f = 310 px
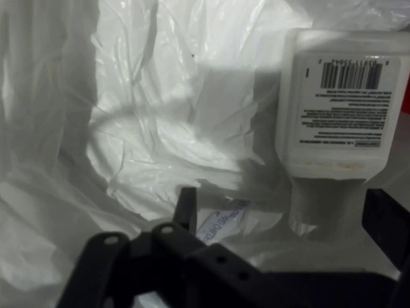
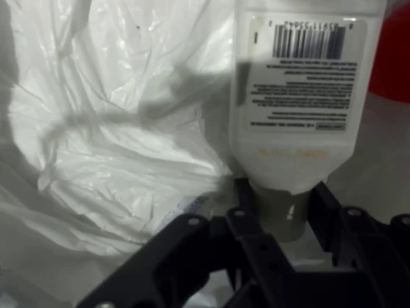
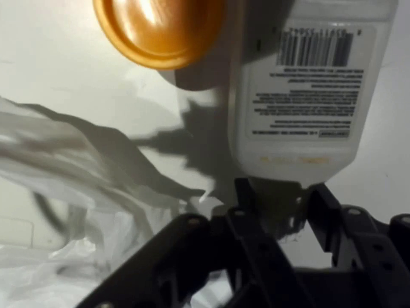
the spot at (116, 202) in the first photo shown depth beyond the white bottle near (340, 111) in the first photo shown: 5.3 cm
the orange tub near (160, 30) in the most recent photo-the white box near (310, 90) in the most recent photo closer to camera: the white box
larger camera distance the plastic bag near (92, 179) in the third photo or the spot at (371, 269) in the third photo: the plastic bag near (92, 179) in the third photo
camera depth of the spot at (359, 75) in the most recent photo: 11.6 cm
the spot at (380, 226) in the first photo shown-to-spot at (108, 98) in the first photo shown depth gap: 4.2 cm
